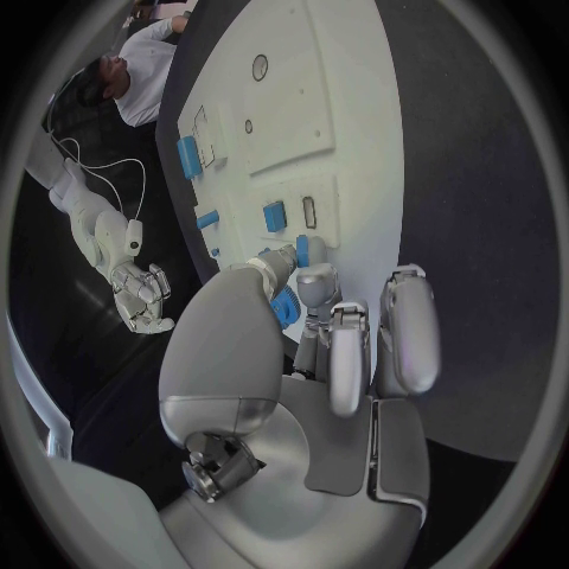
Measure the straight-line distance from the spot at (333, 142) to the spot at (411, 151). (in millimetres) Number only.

59

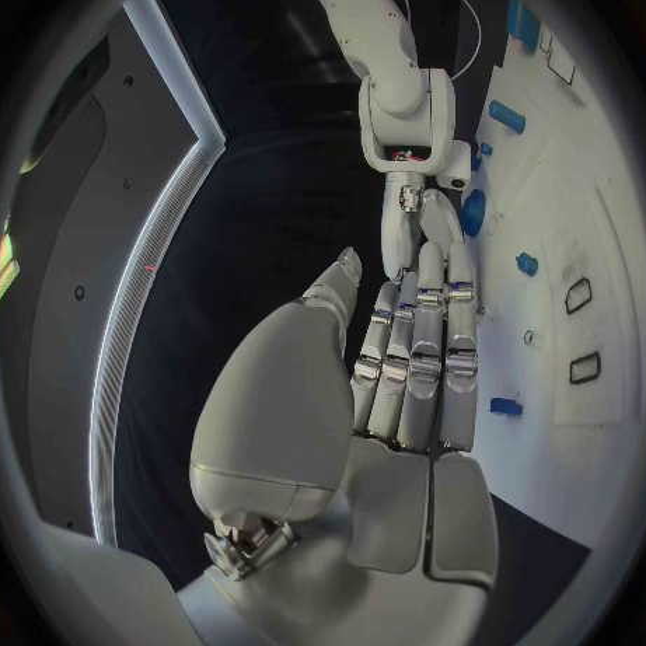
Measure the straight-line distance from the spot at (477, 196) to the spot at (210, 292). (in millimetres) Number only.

916

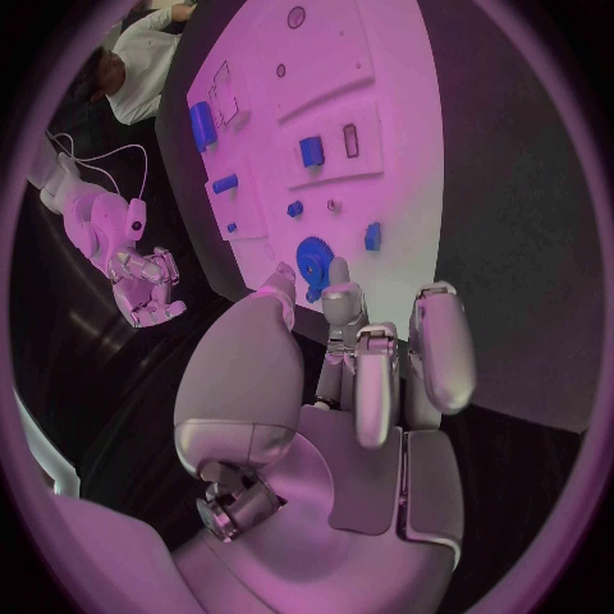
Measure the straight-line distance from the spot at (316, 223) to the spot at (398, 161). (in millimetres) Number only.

113

